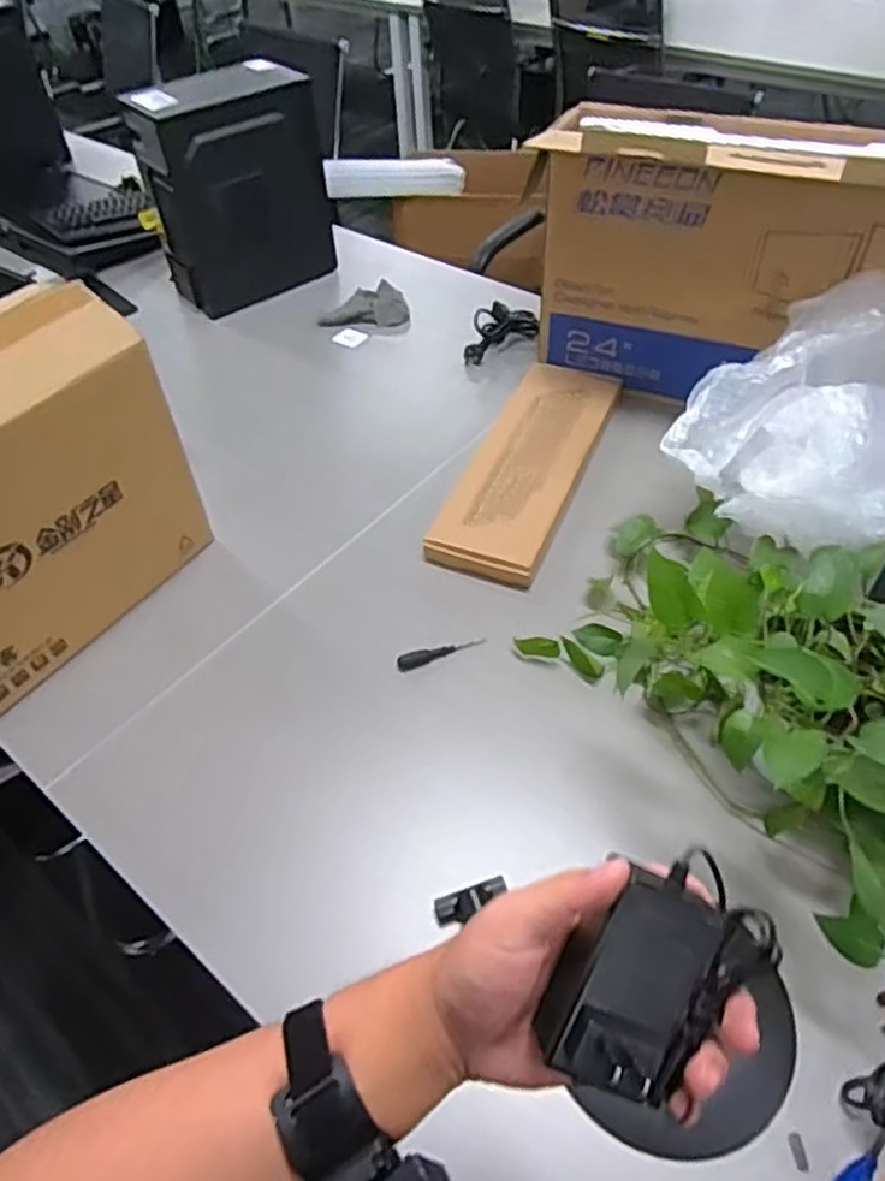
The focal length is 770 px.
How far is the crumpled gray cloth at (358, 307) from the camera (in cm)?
148.6
